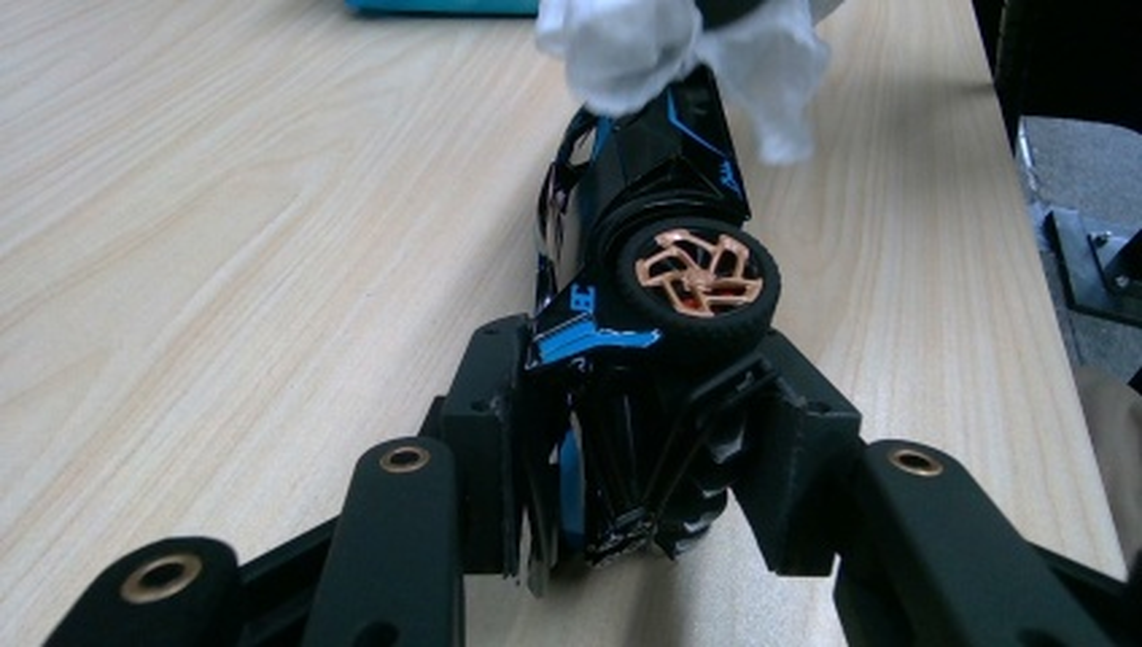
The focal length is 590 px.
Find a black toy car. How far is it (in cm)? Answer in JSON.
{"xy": [655, 281], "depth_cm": 6.9}
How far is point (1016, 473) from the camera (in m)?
0.132
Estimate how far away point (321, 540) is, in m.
0.063
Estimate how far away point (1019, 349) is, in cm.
15.6
